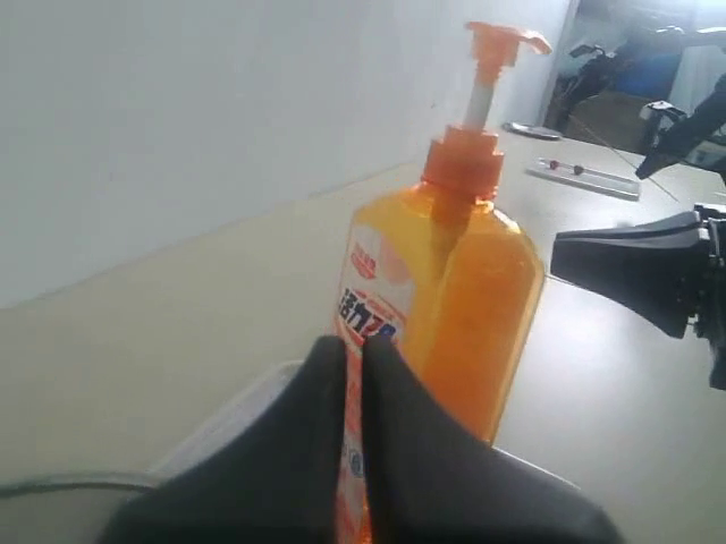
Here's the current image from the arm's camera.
Along the viewing direction, how far away is the point at (x=26, y=292)? Measure in cm. Answer in JSON. Answer: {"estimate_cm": 48.9}
Given 42 centimetres, is the point at (x=143, y=116) nearer the camera than that? Answer in JSON. Answer: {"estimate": false}
What's the distance between the point at (x=486, y=297) and the point at (x=372, y=273)? Measure in cm. Answer in JSON. Answer: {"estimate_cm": 5.1}
Report the depth value at the point at (x=389, y=264). Measure in cm. Answer in JSON. Answer: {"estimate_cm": 24.6}
